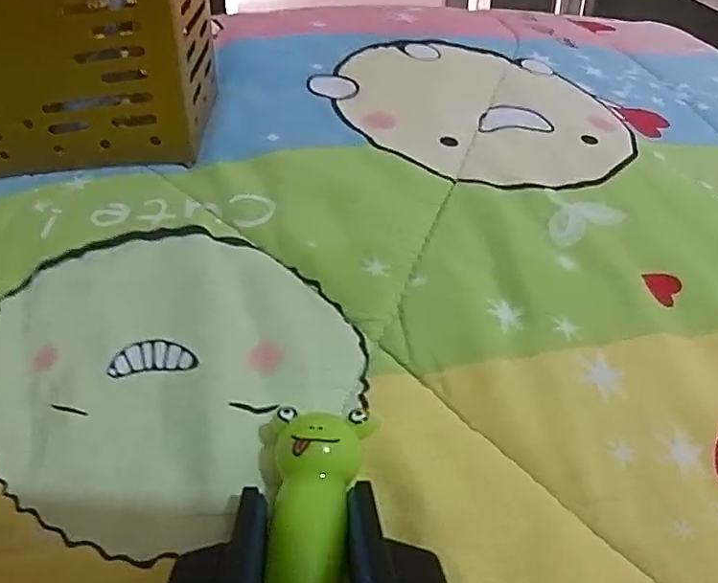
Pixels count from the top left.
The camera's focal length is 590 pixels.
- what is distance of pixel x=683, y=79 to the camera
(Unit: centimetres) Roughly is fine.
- ~31 cm
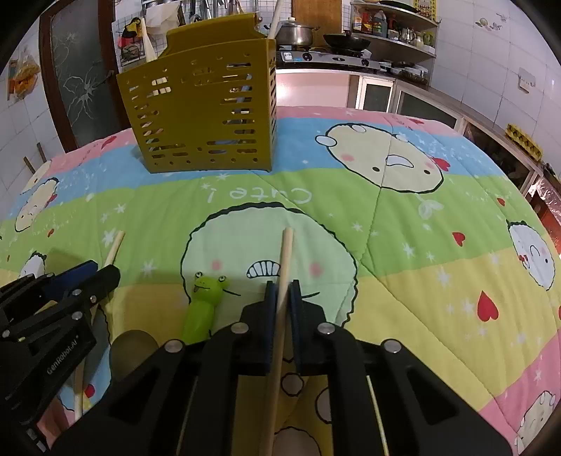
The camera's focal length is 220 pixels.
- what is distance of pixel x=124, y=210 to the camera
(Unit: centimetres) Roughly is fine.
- ~17 cm
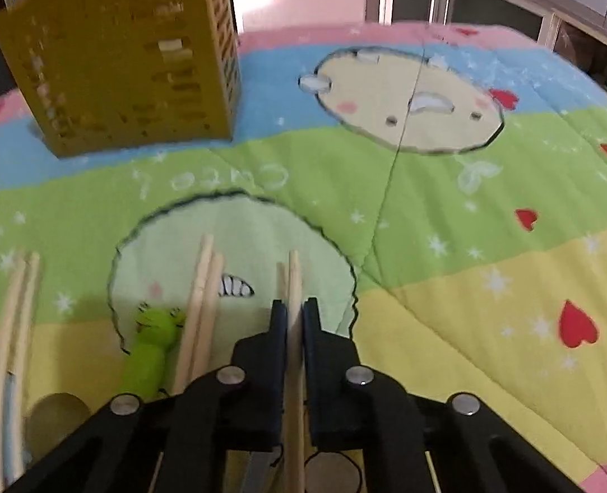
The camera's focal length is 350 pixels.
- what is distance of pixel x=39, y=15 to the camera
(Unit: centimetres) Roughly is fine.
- ~12 cm
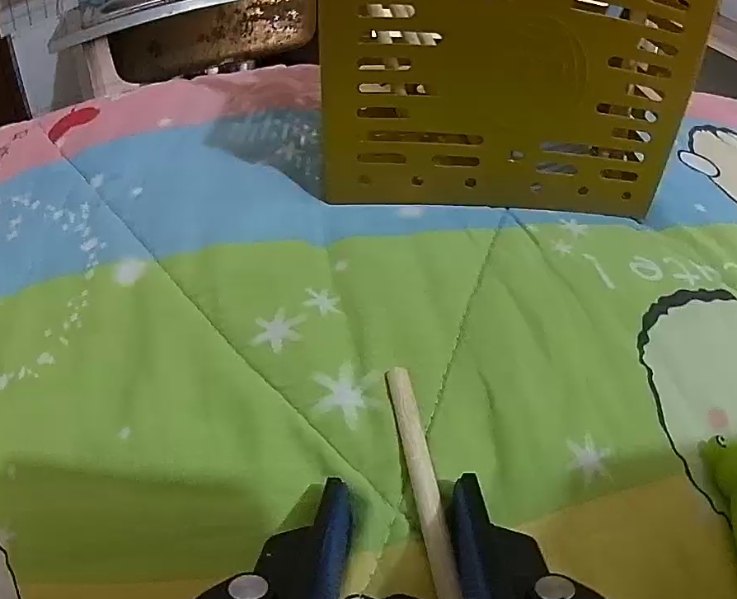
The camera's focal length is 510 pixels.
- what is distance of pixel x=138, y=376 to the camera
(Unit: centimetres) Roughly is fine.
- ~14 cm
